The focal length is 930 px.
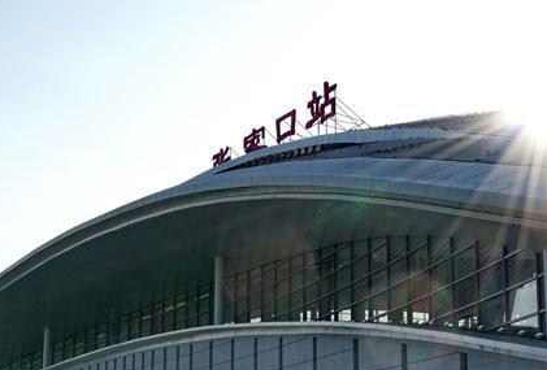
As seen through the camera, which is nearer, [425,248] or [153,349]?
[425,248]

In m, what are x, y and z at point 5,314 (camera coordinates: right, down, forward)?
(-19.87, 9.67, 68.65)

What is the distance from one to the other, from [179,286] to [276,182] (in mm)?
20759

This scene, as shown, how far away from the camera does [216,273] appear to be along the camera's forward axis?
167 feet

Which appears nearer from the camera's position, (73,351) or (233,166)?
(233,166)

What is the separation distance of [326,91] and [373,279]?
13.0 meters

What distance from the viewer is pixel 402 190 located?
3099cm

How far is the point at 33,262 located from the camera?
56712mm

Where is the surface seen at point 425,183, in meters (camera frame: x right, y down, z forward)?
(4.88, -0.03, 29.64)

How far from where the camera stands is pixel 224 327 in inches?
1886

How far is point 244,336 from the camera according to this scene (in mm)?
46619

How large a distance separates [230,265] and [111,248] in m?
6.68

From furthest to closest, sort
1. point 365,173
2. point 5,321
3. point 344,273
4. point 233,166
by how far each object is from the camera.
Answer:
point 5,321 → point 233,166 → point 344,273 → point 365,173

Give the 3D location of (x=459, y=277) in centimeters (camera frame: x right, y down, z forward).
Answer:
(709, 352, 3500)

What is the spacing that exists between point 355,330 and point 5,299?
33876 mm

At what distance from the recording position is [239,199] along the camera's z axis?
133ft

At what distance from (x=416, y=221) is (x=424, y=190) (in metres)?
5.75

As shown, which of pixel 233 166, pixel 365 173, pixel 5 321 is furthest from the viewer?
pixel 5 321

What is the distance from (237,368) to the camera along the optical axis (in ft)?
155

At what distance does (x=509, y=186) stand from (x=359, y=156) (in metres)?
13.4

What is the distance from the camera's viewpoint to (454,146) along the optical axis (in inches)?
1405

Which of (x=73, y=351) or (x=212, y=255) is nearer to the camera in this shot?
(x=212, y=255)

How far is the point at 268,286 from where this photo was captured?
4929cm
